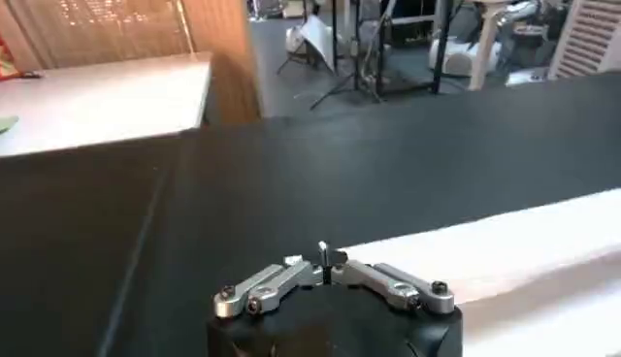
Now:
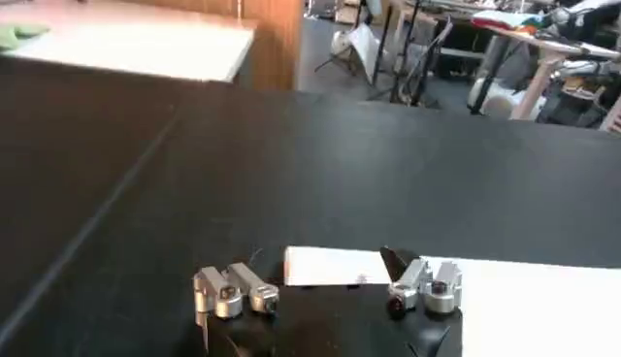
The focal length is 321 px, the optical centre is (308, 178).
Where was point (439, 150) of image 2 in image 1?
[405, 142]
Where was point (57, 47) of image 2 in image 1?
[31, 135]
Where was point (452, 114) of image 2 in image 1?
[411, 102]
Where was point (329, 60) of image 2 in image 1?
[288, 59]
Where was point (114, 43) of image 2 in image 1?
[83, 115]
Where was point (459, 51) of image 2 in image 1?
[409, 18]
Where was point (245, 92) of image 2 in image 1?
[218, 133]
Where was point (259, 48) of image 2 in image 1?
[218, 75]
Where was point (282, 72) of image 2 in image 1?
[246, 93]
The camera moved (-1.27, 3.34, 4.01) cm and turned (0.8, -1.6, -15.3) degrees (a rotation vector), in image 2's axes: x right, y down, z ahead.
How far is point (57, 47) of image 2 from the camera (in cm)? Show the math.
In image 1: (31, 135)
Lens distortion: small
Corrected for the turn = (31, 135) rotated by (-0.8, 1.6, 15.3) degrees = (67, 72)
Disparity in y = 72 − 47 = 25 px
Pixels from centre = 72 − 178 = -106 px
Depth = (focal length × move down − pixels from centre × move ahead) ÷ disparity = (321 × 3.34 − (-106) × 4.01) ÷ 25 = (1072.14 − (-425.06)) ÷ 25 = 1497.2 ÷ 25 = 59.9 cm
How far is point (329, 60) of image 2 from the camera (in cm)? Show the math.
In image 1: (288, 59)
Lens distortion: small
Corrected for the turn = (288, 59) rotated by (-0.8, 1.6, 15.3) degrees = (328, 64)
Disparity in y = 64 − 60 = 4 px, too small to triangulate
Depth ≈ 359.1 cm
